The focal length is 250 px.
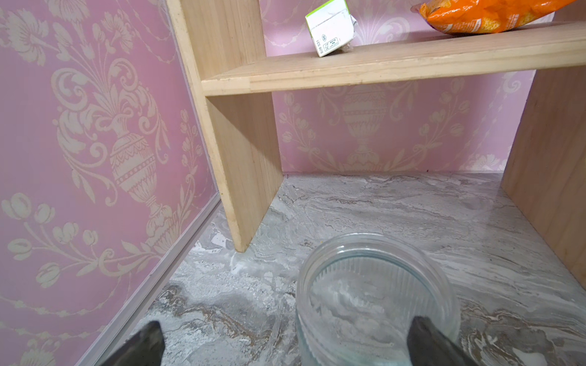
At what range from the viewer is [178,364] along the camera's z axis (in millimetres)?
232

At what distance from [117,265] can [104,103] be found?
20.9cm

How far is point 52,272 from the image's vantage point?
267mm

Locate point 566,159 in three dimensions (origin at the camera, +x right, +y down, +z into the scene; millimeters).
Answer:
(300, -23, 282)

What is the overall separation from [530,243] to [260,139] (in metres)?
0.377

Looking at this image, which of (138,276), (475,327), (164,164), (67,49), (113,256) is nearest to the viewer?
(475,327)

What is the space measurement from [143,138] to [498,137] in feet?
1.993

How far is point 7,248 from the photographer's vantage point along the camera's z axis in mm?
231

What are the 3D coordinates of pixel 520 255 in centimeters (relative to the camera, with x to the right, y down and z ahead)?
(26.6, 8.0, 29.7)

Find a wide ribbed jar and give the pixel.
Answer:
(377, 298)

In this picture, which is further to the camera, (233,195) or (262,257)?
(262,257)

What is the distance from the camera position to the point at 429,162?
0.504m

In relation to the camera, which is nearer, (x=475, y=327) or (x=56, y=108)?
(x=475, y=327)

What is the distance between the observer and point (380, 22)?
419mm

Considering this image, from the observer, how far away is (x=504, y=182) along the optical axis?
1.327 feet

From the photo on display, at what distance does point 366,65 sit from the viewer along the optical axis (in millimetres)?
206

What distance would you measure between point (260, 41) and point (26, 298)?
41.0 centimetres

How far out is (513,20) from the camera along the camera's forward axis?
0.265 m
